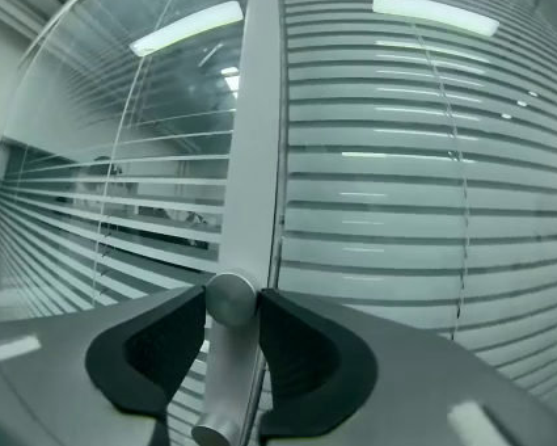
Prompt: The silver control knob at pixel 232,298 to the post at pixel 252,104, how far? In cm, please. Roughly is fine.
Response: 13 cm.

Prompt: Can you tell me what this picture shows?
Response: A gripper with two dark fingers is at a round metal knob on a pale upright post, with glass and blinds behind it.

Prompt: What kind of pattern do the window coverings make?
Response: They make a pattern of thin, mostly horizontal stripes.

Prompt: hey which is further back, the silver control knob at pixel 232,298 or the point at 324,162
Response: The point at 324,162.

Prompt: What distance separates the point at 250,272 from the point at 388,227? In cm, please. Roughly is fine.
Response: 10 cm.

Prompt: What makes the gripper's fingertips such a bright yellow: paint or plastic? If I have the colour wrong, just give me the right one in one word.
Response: Black

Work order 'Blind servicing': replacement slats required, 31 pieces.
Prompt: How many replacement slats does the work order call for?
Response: The work order calls for 31 replacement slats.

